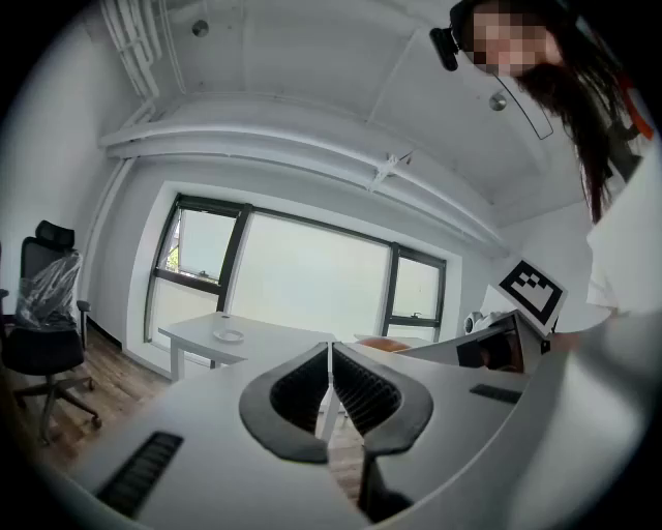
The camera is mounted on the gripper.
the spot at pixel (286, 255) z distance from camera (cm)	152
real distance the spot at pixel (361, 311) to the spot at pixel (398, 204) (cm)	116
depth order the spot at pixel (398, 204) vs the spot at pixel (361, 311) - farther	spot at pixel (361, 311)
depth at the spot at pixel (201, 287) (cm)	121
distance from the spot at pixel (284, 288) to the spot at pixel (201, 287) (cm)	81
